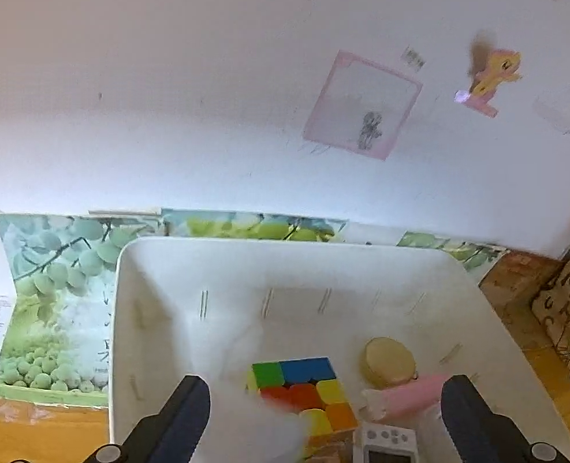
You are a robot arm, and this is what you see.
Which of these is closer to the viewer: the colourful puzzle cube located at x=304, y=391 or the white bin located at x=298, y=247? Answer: The colourful puzzle cube
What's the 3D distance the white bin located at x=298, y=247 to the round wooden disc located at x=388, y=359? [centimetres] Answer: 13.4 cm
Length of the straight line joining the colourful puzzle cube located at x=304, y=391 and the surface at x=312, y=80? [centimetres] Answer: 20.0 cm
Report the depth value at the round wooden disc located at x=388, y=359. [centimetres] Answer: 30.1 cm
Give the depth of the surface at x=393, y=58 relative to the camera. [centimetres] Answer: 22.1 cm
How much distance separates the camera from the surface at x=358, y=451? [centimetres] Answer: 21.3 cm
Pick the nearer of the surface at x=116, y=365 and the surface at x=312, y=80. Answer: The surface at x=116, y=365
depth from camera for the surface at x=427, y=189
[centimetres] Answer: 29.8 cm
